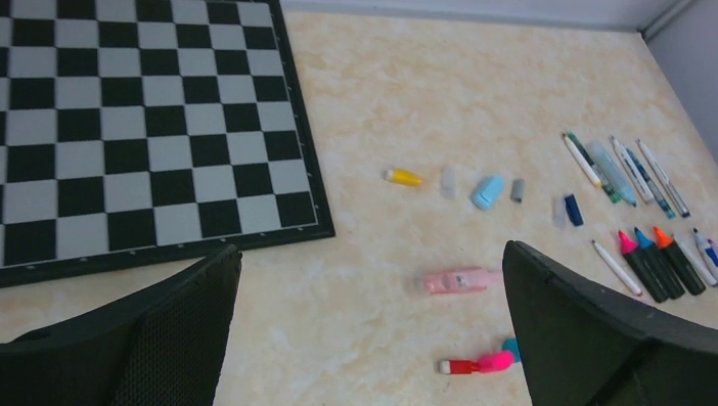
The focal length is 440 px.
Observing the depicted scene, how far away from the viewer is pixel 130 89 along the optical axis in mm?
434

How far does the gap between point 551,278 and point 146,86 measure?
1.444 ft

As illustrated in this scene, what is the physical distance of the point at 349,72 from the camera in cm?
55.0

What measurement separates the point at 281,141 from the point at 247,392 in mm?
237

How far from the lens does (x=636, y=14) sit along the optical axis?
0.782m

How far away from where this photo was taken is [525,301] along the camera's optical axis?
0.413 ft

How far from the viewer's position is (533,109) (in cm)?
61.9

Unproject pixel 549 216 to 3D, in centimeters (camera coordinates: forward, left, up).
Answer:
(54.7, -24.0, -1.7)

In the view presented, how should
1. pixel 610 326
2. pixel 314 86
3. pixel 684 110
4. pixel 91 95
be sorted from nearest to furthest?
1. pixel 610 326
2. pixel 91 95
3. pixel 314 86
4. pixel 684 110

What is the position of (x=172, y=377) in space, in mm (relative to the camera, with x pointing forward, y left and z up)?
(98, 41, -38)

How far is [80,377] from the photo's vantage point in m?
0.068

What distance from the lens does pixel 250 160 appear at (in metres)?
0.440

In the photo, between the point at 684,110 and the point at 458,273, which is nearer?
the point at 458,273

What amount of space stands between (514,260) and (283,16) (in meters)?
0.482

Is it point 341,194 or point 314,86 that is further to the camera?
point 314,86

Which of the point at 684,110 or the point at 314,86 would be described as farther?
the point at 684,110

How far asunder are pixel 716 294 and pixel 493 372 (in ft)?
1.229

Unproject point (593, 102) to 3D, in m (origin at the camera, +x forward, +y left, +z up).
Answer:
(0.666, -0.363, 0.155)

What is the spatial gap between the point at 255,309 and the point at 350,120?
0.240 meters

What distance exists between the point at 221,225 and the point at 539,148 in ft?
1.391

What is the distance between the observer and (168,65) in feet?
1.496

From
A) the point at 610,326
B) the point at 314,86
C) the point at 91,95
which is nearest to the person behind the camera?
the point at 610,326

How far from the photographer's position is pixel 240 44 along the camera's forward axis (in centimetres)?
49.4
